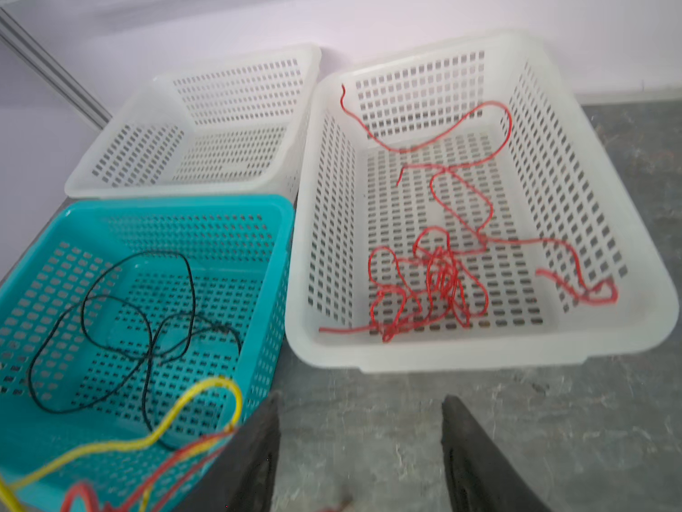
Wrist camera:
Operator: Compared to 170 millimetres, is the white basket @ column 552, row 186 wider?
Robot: Yes.
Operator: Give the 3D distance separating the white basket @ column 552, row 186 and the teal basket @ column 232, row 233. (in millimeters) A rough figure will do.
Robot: 346 millimetres.
